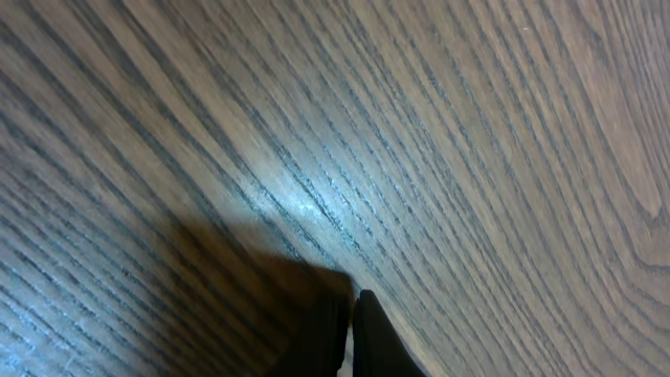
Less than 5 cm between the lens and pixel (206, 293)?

Nope

